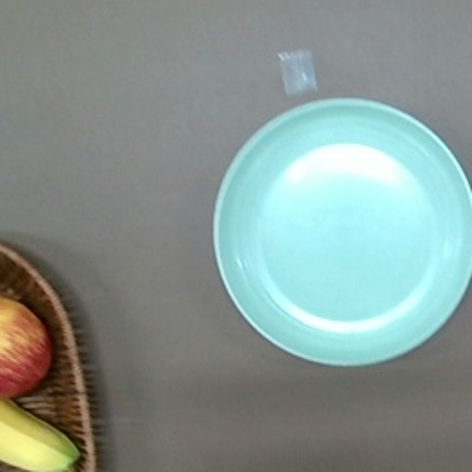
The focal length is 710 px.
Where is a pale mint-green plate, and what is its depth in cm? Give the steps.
Position in the image: (347, 221)
Edge pixels: (346, 99), (346, 365)
Span in the image = 365 - 99 = 266 px
Physical span ~ 20.0 cm
Distance from the camera = focal length * physical span / span in the image = 710 * 20.0 / 266 = 53.4 cm
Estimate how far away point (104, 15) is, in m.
0.53
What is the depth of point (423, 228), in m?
0.55
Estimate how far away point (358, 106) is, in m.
0.52
